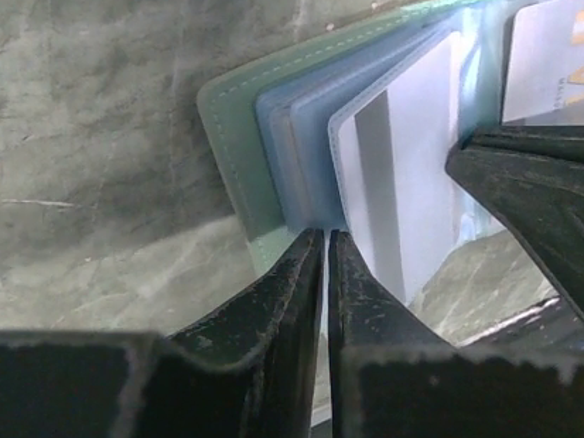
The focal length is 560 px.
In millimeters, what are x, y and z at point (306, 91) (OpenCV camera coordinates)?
(3, -30, 129)

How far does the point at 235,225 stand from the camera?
160 millimetres

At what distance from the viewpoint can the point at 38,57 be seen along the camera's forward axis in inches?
4.43

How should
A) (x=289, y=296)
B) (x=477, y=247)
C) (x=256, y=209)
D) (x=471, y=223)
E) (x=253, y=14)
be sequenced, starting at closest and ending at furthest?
(x=289, y=296) → (x=253, y=14) → (x=256, y=209) → (x=471, y=223) → (x=477, y=247)

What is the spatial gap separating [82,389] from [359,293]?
0.070m

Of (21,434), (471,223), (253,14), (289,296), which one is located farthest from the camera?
(471,223)

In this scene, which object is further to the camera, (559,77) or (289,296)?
(559,77)

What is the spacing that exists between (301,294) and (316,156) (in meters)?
0.040

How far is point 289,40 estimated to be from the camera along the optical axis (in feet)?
0.437

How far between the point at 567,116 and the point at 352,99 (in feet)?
0.301

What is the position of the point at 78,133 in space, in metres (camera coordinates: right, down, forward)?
(-0.047, -0.019, 0.125)

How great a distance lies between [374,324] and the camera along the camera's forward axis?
8.8 cm

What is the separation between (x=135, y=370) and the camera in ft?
0.135

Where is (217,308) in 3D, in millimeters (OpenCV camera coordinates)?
(-12, 15, 94)

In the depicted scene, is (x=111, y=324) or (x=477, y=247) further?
(x=477, y=247)

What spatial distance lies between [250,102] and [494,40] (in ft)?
0.239

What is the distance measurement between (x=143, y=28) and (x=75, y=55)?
0.015m

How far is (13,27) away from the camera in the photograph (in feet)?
0.353

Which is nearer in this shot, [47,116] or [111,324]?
[47,116]

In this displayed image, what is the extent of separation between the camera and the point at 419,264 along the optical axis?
7.29 inches

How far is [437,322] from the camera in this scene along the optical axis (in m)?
0.243

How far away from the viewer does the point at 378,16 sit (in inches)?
5.45

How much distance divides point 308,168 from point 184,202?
3.5cm
